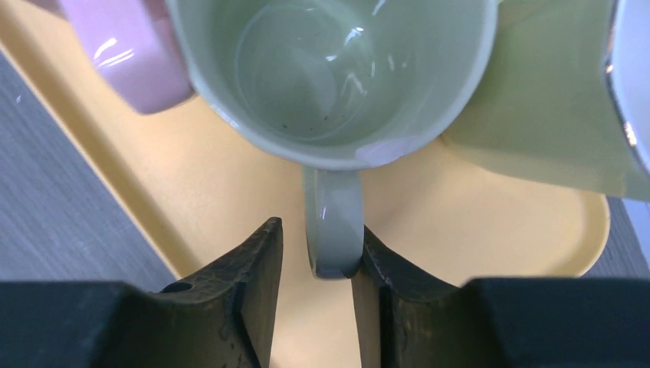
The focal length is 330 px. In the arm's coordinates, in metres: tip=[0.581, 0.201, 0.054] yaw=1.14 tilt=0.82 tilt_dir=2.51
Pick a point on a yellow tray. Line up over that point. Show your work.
Yellow tray: pixel (477, 222)
Spot straight below the gripper: (314, 228)
Gap right in the image ≈ 0.103 m
Gap up in the image ≈ -0.006 m
Image right, in the arm's axes = (cos(yaw), sin(yaw)) = (cos(1.14), sin(1.14)) = (0.418, 0.909)
Image up, in the arm's axes = (-sin(yaw), cos(yaw)) = (-0.909, 0.418)
Move = gap right × image right + gap up × image up = 0.103 × (0.418, 0.909) + (-0.006) × (-0.909, 0.418) = (0.049, 0.091) m
New position = tip + move = (0.581, 0.201) + (0.049, 0.091) = (0.630, 0.292) m
Length of the move = √(0.049² + 0.091²) = 0.103 m
Lined up before moving (within 0.02 m)? 0.103 ≥ 0.02, so no
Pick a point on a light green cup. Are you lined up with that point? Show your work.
Light green cup: pixel (339, 80)
Spot straight below the gripper: (314, 228)
Gap right in the image ≈ 0.015 m
Gap up in the image ≈ 0.068 m
Image right, in the arm's axes = (cos(yaw), sin(yaw)) = (cos(1.14), sin(1.14)) = (0.418, 0.909)
Image up, in the arm's axes = (-sin(yaw), cos(yaw)) = (-0.909, 0.418)
Move = gap right × image right + gap up × image up = 0.015 × (0.418, 0.909) + 0.068 × (-0.909, 0.418) = (-0.056, 0.042) m
New position = tip + move = (0.581, 0.201) + (-0.056, 0.042) = (0.525, 0.243) m
Length of the move = √((-0.056)² + 0.042²) = 0.070 m
Lined up (within 0.02 m)? 0.070 ≥ 0.02, so no
